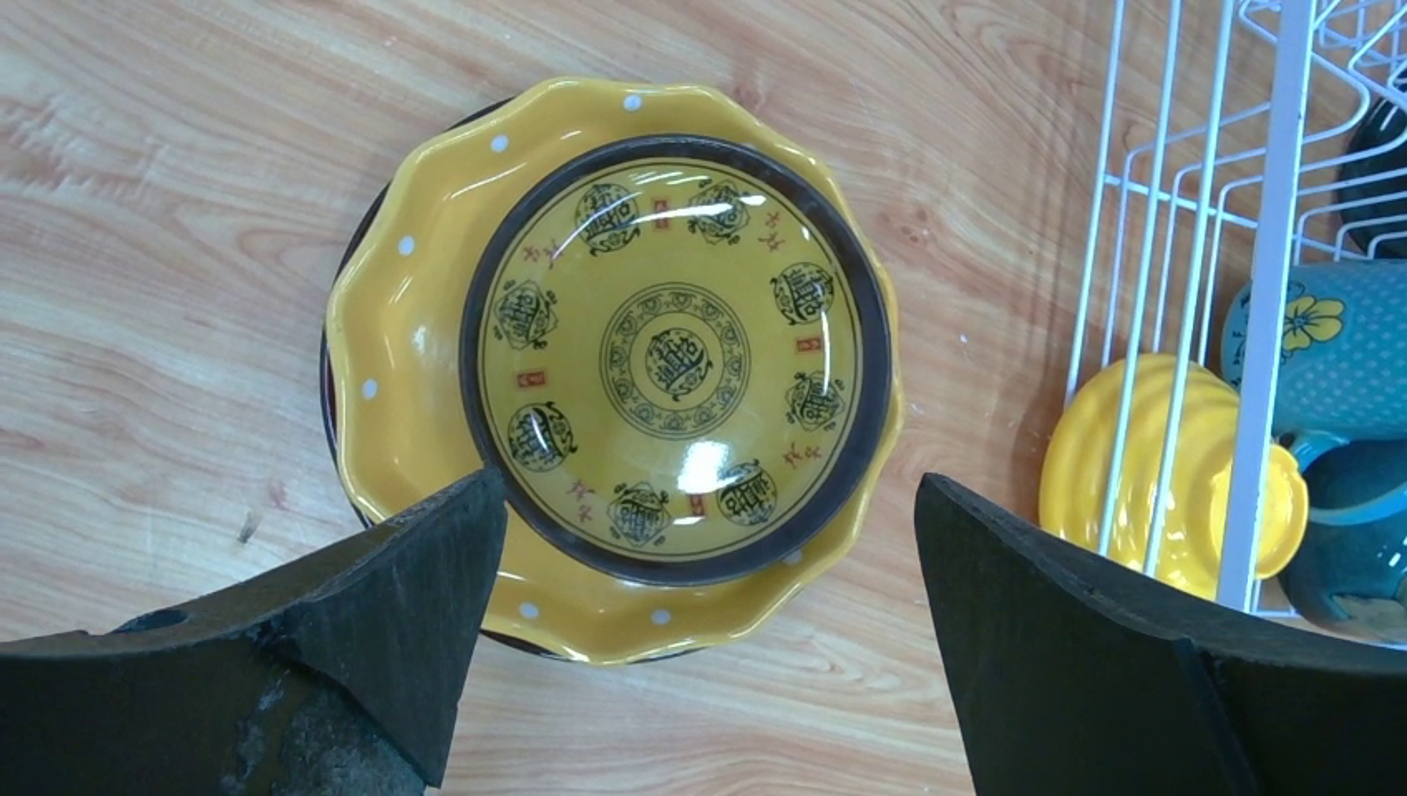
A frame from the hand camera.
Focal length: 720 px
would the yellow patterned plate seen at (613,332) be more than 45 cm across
No
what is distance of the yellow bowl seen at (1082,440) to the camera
29.5 cm
